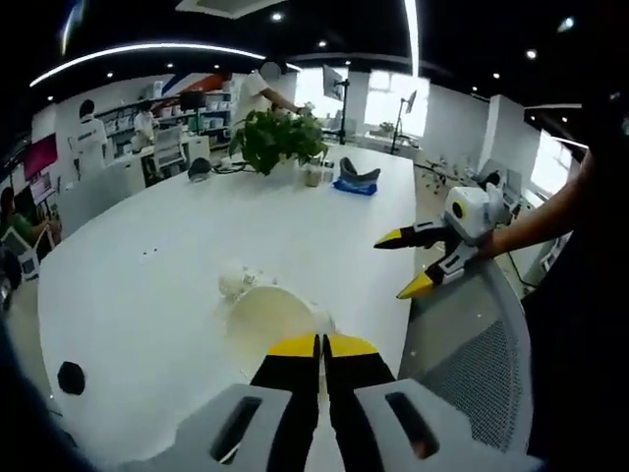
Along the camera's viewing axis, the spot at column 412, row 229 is 0.3 meters out.
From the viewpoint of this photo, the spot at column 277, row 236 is 0.5 meters away.
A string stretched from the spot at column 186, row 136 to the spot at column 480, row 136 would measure 6.5 meters.
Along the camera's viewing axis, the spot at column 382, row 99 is 4.5 meters out.
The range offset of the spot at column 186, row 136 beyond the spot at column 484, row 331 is 2.5 meters.
